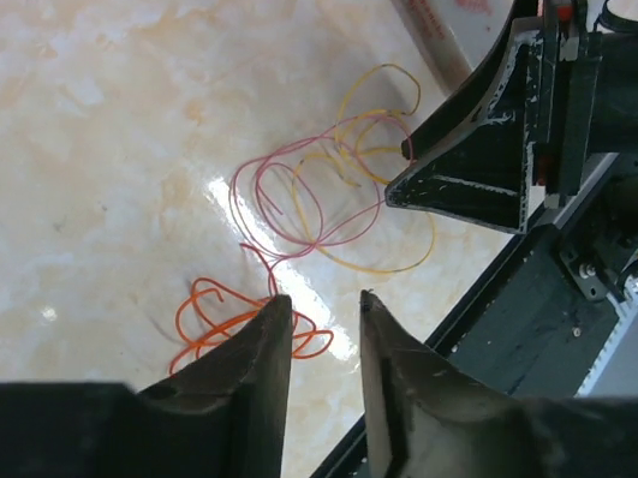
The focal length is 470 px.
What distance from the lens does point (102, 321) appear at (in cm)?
23.6

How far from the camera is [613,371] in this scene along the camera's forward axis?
1.326 feet

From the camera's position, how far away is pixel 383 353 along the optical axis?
9.3cm

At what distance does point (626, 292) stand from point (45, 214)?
455 mm

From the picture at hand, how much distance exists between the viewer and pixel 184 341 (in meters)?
0.252

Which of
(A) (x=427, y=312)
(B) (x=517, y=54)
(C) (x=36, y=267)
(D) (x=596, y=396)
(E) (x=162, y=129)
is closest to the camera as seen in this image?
(D) (x=596, y=396)

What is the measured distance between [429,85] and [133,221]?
23.3 cm

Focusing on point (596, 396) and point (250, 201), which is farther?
point (250, 201)

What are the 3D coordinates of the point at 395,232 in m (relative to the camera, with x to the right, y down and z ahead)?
(0.053, -0.004, 0.322)

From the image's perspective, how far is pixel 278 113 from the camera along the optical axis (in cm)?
29.2

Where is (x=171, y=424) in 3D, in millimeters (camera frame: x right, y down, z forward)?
(-14, 17, 44)

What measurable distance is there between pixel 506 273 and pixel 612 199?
0.441ft

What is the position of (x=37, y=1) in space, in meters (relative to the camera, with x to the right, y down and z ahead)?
(-0.143, -0.121, 0.238)

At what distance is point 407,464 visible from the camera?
5.9 cm

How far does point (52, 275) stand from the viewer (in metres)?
0.228

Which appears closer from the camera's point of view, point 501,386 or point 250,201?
point 250,201

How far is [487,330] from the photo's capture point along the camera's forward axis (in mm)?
348

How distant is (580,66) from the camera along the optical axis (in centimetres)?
18.9

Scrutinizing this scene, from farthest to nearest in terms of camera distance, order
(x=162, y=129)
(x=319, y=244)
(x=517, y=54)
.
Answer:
1. (x=319, y=244)
2. (x=162, y=129)
3. (x=517, y=54)

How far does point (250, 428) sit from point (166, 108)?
228mm

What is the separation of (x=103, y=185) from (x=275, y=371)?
0.604 ft

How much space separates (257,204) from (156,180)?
58 mm
